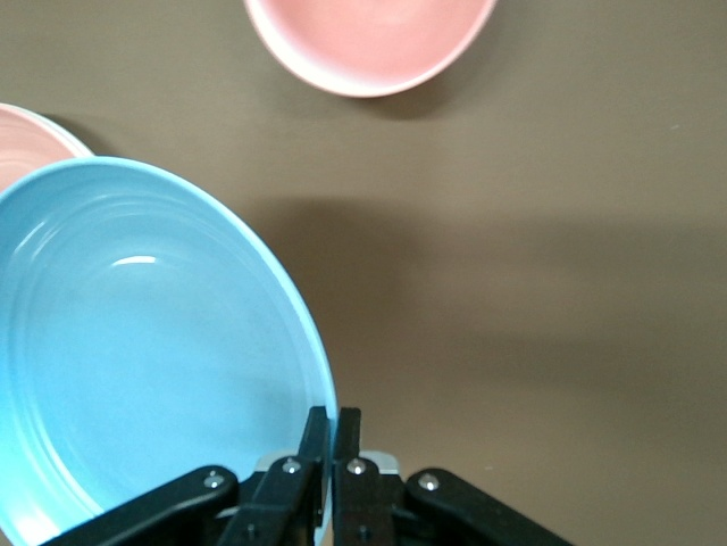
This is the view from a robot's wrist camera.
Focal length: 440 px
**Question:** Guess how far the small pink bowl at (370, 41) is from the lens.
**Answer:** 0.27 metres.

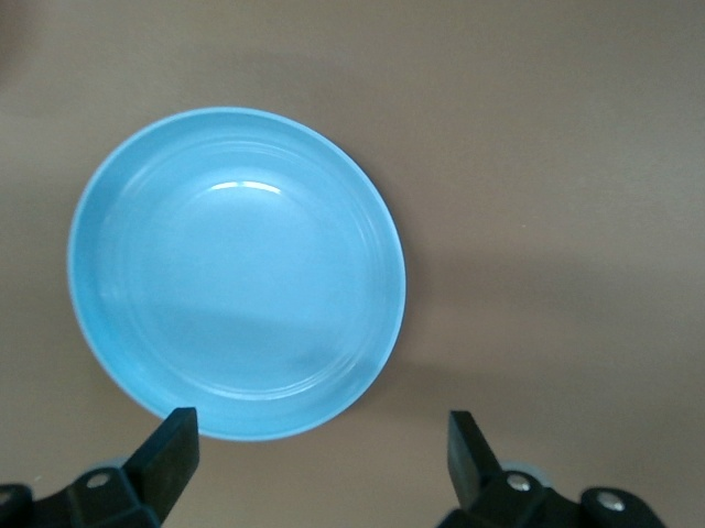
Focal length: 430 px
**Question:** Guess how far pixel (414, 77) is from the lens.
**Answer:** 0.24 metres.

